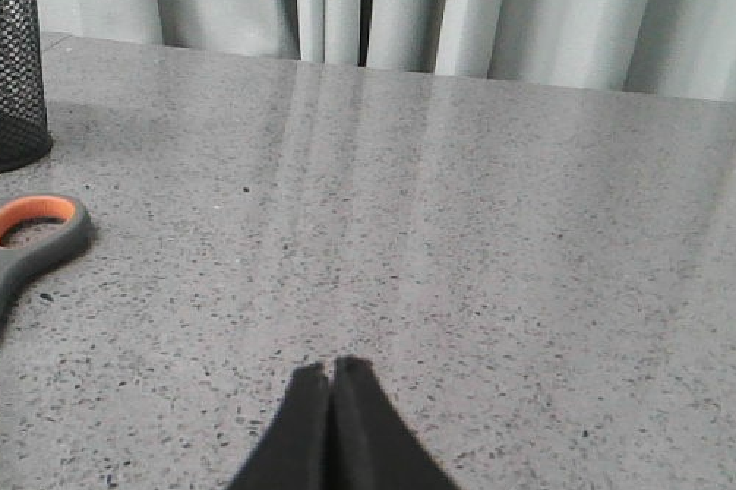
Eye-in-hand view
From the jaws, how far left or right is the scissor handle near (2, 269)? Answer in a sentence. The TCP must translate sideways to align with the scissor handle near (2, 269), by 0.117 meters to the left.
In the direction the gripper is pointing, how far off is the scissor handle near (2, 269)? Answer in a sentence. Looking down the gripper's axis, the fingertips are behind the scissor handle near (2, 269) by 0.138 meters.
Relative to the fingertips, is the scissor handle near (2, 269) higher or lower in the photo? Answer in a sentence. The scissor handle near (2, 269) is higher in the photo.
